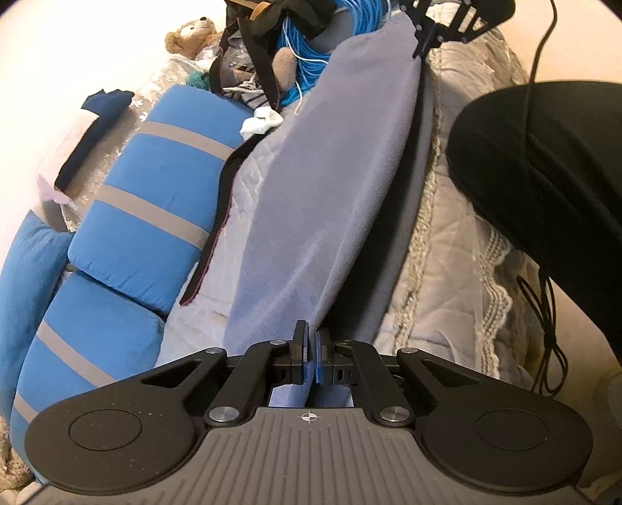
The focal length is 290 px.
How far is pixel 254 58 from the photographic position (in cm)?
62.7

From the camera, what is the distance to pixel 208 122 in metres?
0.660

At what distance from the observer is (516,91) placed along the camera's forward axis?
13.4 cm

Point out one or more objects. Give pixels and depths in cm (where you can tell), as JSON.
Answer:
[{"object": "brown teddy bear", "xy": [191, 35], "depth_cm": 78.7}, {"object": "large black form", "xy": [544, 166], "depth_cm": 12.0}, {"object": "pale quilted bedspread", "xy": [459, 217], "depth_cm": 19.1}, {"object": "thin dark strap", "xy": [218, 217], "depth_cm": 60.0}, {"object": "grey-lilac garment", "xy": [334, 186]}]

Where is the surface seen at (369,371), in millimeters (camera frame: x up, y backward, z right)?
(-32, -80, 18)

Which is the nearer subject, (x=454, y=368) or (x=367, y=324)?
(x=454, y=368)

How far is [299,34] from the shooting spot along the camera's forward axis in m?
0.563

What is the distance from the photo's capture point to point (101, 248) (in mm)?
539

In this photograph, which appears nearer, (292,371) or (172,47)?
(292,371)

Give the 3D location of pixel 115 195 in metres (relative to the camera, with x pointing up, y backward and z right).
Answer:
(0.162, -0.566, -0.456)

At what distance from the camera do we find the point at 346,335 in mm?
179

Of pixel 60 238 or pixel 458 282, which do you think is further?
pixel 60 238

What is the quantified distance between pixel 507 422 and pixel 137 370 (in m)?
0.651

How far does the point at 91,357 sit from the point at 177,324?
238 mm

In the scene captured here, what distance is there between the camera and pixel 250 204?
0.529 metres

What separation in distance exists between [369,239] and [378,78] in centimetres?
21.5

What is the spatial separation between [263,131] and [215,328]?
0.476 m

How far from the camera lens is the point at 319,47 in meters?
0.573
